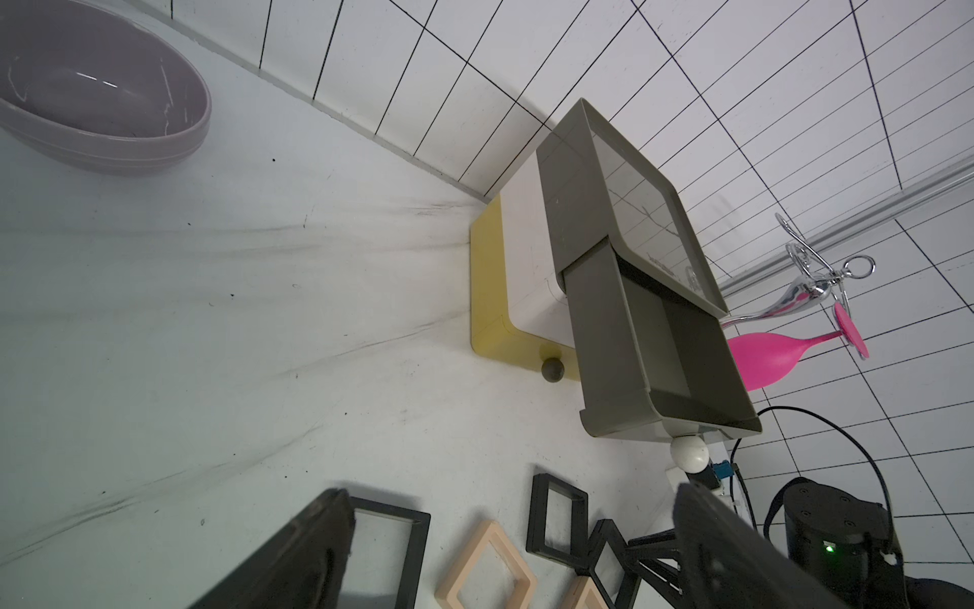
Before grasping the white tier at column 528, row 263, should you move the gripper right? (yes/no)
yes
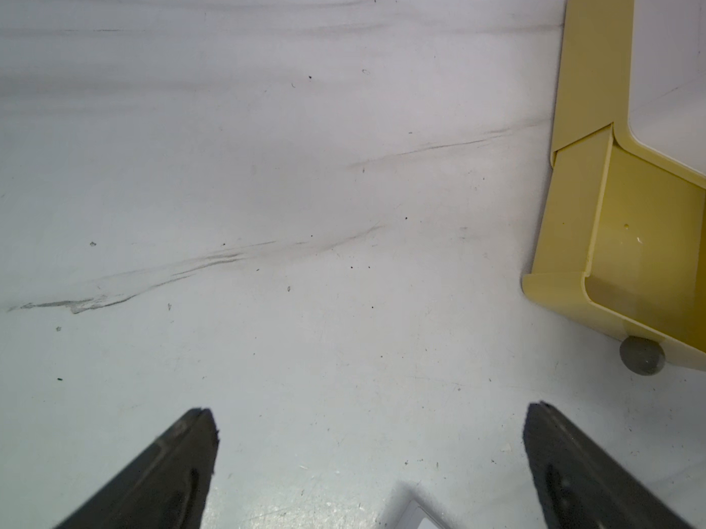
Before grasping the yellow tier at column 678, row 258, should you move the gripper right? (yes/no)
yes
